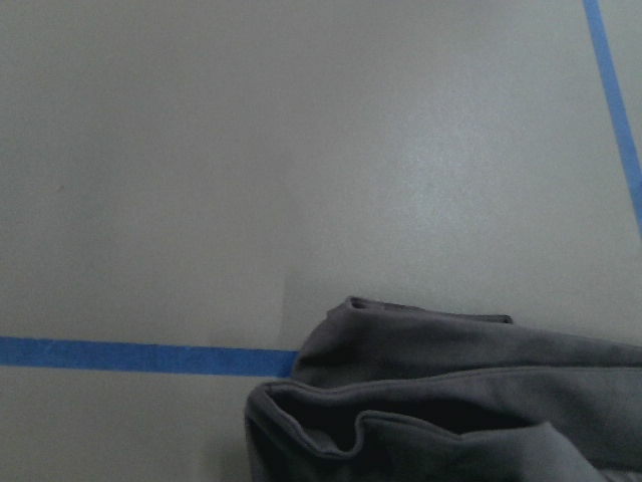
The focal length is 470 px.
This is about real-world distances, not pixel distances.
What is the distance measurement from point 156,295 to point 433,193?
0.425 ft

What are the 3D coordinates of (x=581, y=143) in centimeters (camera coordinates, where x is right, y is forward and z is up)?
(13.5, 24.1, 5.2)

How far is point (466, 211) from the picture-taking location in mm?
217

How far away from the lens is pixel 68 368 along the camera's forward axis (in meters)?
0.17

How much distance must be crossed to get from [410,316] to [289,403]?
0.06 meters

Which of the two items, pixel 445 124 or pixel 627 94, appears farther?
pixel 627 94

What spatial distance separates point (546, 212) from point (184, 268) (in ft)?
0.55

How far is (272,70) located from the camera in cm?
22.8

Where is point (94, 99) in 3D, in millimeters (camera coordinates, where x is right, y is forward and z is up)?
(-102, 210, 65)

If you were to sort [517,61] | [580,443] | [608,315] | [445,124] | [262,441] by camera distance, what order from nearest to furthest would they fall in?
[262,441]
[580,443]
[608,315]
[445,124]
[517,61]

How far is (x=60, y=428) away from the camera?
0.535 feet

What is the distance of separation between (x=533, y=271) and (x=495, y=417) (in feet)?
0.23

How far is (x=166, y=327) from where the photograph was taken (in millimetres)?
180

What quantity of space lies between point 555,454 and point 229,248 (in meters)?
0.15

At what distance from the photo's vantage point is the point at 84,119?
20.6 centimetres

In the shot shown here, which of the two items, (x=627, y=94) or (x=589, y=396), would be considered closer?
(x=589, y=396)

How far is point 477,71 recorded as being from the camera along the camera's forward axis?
0.25 meters

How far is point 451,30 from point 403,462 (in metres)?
0.22

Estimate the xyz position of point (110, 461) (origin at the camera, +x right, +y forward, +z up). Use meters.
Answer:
(-0.073, 0.162, -0.076)

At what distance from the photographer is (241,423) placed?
0.17m

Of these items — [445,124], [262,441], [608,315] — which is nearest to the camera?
[262,441]

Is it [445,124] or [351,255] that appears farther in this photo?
[445,124]

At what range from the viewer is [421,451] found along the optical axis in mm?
167
